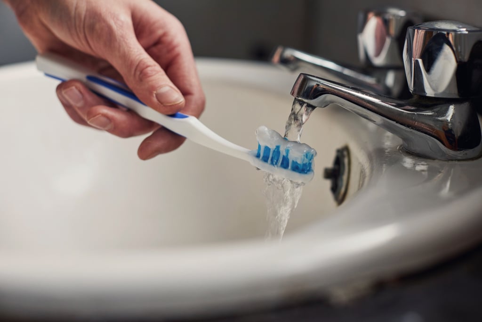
From the lens, point [430, 152] is about 42.0 centimetres away.
From the lens, the toothbrush is about 46.3 centimetres away.
From the lens, point [72, 264] is about 32.3 centimetres away.
From the lens, point [11, 87] is about 61.6 centimetres away.
From the lens, point [1, 89] is about 61.3 centimetres away.
Going straight from the toothbrush at [189, 124] to point [11, 87] covers 22.2 centimetres.
In the real scene, point [72, 264] and point [430, 152] are separated by 20.8 centimetres, point to point.
